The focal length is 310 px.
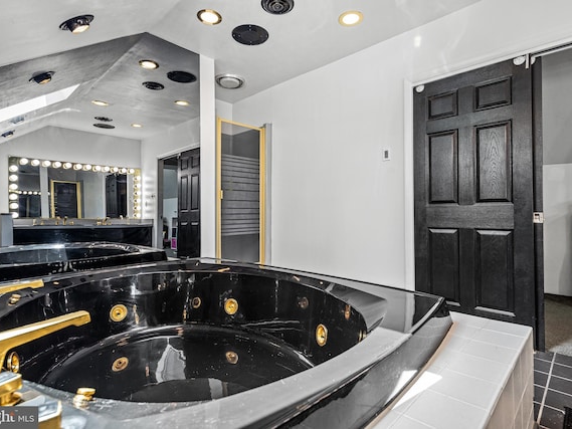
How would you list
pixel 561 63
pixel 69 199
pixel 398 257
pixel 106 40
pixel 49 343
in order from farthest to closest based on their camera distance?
pixel 561 63 → pixel 398 257 → pixel 106 40 → pixel 69 199 → pixel 49 343

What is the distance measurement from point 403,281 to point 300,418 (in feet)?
6.77

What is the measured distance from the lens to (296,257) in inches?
122

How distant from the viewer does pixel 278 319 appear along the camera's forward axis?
140 cm

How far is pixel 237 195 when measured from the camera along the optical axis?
10.4 ft

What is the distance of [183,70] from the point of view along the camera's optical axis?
2.55 m

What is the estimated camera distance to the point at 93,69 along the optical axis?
5.66 feet

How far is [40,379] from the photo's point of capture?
1072 millimetres

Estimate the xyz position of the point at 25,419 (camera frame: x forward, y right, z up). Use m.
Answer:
(0.43, -0.36, -0.28)

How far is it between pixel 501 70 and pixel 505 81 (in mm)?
77

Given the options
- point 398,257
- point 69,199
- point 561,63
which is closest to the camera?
point 69,199

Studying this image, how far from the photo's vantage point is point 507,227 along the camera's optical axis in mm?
1917

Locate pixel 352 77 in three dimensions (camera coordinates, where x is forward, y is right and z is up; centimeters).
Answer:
(265, 58, 118)

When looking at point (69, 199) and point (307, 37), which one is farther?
point (307, 37)

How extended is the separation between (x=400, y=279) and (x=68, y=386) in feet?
6.78

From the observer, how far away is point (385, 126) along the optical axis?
7.98 ft

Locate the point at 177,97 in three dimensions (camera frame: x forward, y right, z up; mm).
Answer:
(2463, -865, 931)

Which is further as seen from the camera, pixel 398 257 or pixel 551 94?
pixel 551 94

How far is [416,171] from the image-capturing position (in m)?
2.27

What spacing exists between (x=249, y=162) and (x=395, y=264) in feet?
5.96

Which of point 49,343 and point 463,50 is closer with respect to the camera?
point 49,343

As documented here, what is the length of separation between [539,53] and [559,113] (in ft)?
5.96

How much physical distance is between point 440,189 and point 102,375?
2.21m
